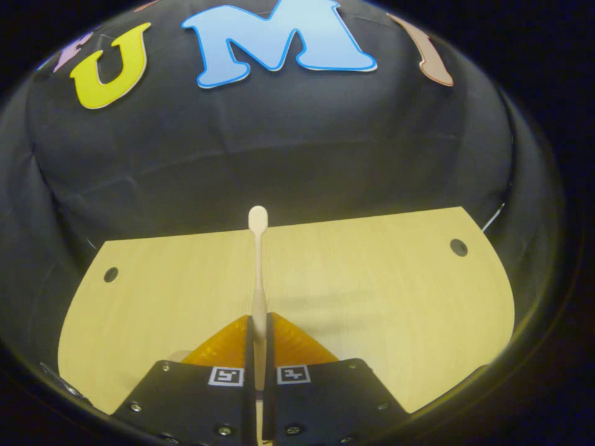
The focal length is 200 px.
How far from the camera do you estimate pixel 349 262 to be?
36.2 cm

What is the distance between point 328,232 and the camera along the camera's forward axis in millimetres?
431

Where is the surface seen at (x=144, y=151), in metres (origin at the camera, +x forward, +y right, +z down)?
(0.332, -0.343, -0.198)

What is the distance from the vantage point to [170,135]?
0.322m

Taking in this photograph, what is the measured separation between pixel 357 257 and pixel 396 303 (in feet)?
0.426

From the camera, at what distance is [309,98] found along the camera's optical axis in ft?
0.973

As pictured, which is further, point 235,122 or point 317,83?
point 235,122

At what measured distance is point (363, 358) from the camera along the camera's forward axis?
0.214 meters

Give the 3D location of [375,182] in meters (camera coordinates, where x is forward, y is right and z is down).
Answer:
(0.431, 0.186, -0.106)

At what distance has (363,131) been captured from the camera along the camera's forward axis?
0.345 metres

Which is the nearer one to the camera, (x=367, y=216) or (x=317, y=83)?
(x=317, y=83)

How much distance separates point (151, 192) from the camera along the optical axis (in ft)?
1.323

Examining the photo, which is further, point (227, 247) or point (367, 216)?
point (367, 216)

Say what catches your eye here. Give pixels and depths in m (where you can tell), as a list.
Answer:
- toothbrush (258,266)
- counter (370,279): 0.328 m

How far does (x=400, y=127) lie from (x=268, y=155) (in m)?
0.299

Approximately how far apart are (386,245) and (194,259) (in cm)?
40.9

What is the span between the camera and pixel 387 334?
240 millimetres

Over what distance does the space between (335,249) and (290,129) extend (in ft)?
0.909
